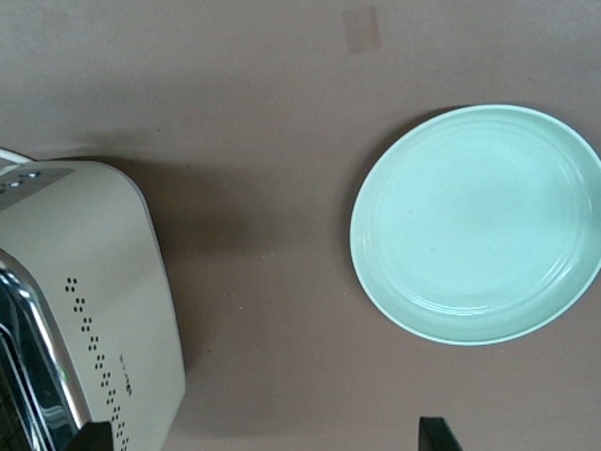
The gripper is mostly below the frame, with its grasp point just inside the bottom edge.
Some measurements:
wrist-cam TCP alignment to the toaster seen at (21, 293) - left by 13.1 cm / up by 2.5 cm
claw tip to the pale mint-green plate seen at (481, 220) distance - 29.8 cm
the toaster seen at (21, 293) along-axis distance ahead of gripper - 9.6 cm
